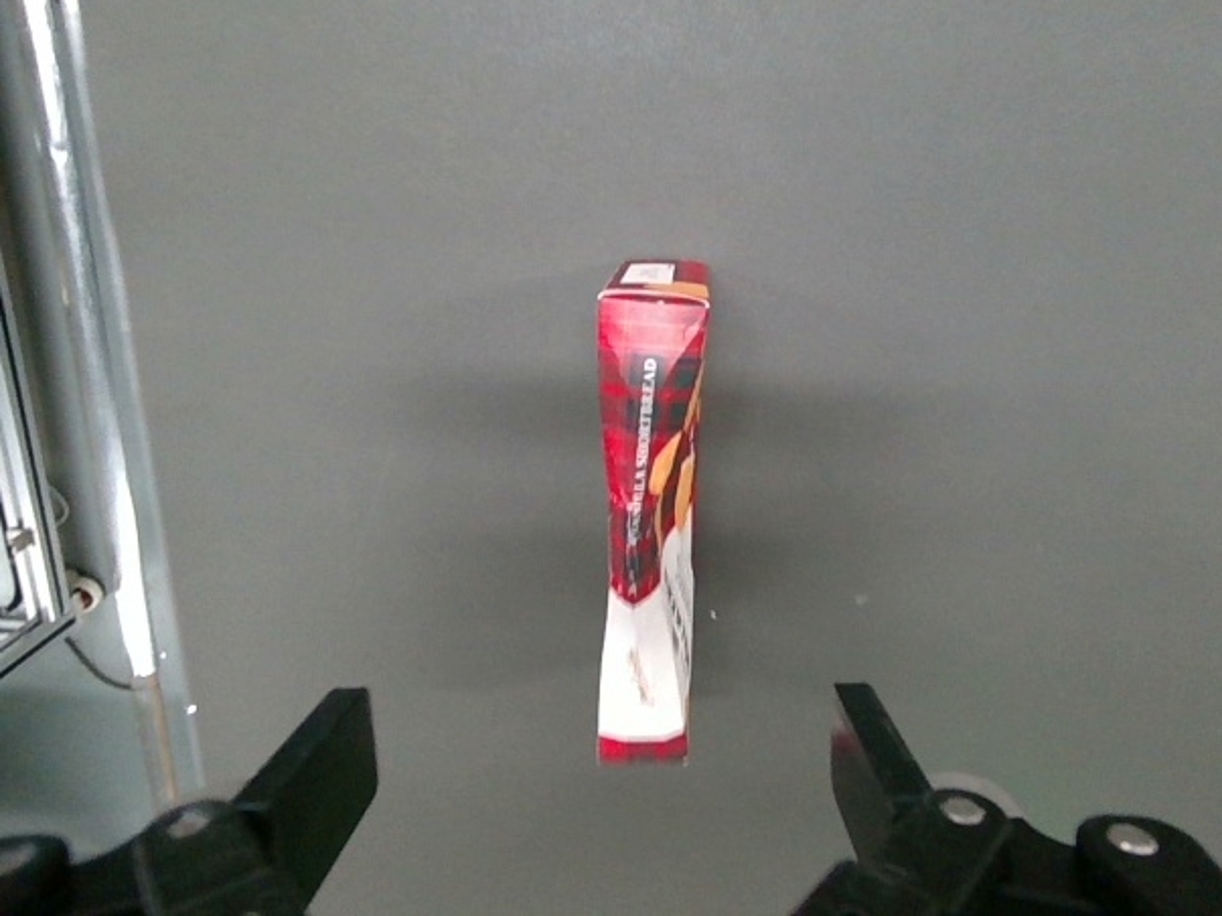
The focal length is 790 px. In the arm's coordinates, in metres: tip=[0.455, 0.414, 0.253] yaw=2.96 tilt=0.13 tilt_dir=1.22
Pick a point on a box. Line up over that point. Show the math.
Box: at (653, 501)
Where the gripper would land: (628, 467)
Error right in the image ≈ 0.010 m
Error up in the image ≈ -0.015 m
Image right, in the arm's axes = (cos(yaw), sin(yaw)) = (cos(2.96), sin(2.96)) = (-0.984, 0.181)
Image up, in the arm's axes = (-sin(yaw), cos(yaw)) = (-0.181, -0.984)
Move = error right × image right + error up × image up = 0.010 × (-0.984, 0.181) + (-0.015) × (-0.181, -0.984) = (-0.007, 0.017) m
Goal = tip + move = (0.455, 0.414) + (-0.007, 0.017) = (0.448, 0.431) m
Length of the move = √((-0.007)² + 0.017²) = 0.018 m
Lined up to begin with (within 0.02 m)? 0.018 < 0.02, so yes
